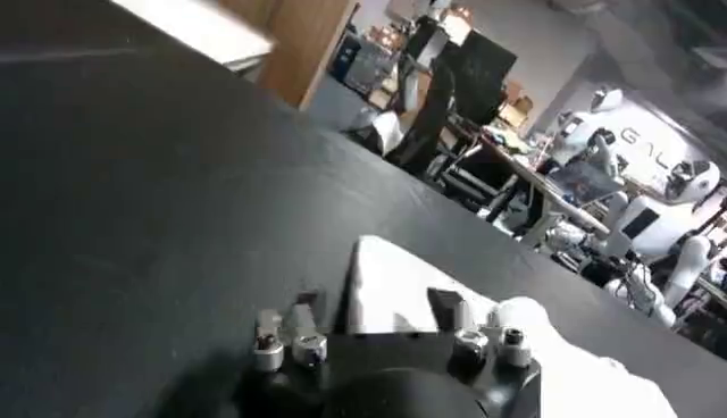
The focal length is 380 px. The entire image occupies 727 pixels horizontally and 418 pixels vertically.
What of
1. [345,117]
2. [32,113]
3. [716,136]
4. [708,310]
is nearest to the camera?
[32,113]

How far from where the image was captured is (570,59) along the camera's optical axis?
21.144ft

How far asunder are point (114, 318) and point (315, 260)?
0.131 meters

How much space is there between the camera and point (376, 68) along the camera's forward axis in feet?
19.852

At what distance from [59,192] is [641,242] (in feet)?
7.464

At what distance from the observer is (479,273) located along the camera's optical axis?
1.349ft

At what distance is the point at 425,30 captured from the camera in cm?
305.9

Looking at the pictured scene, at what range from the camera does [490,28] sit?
22.034 feet

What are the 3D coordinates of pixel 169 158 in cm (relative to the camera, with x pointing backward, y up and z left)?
(-27.2, 3.7, 13.9)

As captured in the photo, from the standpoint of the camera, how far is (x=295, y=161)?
1.274 feet

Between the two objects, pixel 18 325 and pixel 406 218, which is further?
pixel 406 218

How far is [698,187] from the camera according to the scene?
1757 millimetres

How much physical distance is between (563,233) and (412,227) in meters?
1.970

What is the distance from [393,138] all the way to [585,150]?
5.132 ft

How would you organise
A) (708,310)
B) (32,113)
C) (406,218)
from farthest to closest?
(708,310), (406,218), (32,113)

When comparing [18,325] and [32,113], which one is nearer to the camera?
[18,325]

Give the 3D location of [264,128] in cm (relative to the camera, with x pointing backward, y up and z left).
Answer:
(-41.4, 8.9, 10.7)

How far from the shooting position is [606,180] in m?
1.874

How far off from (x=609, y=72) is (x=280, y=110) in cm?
755.0

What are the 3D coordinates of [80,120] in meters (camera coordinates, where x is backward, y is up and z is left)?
(-0.250, 0.060, 0.189)

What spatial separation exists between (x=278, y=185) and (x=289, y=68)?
0.799 m

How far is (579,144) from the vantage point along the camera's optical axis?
2769 millimetres

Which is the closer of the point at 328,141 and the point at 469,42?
the point at 328,141
